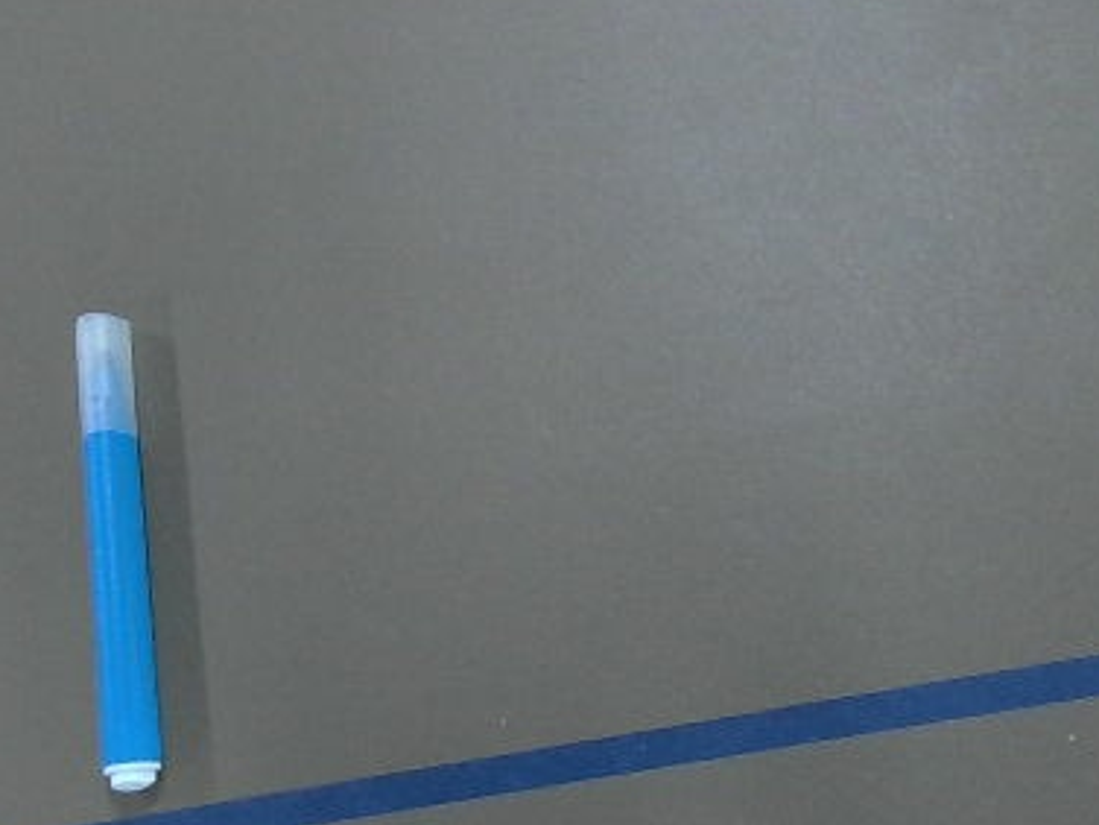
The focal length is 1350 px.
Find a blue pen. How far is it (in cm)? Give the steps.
Location: (106, 367)
Endpoints: (99, 313), (135, 791)
Size in the image = sqrt((135 - 99)^2 + (791 - 313)^2) = 479 px
True size: about 13.5 cm
Depth = focal length * true size / size in the image = 1350 * 13.5 / 479 = 38.0 cm
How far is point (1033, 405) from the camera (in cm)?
35.0
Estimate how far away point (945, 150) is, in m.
0.368
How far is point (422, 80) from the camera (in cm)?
39.5
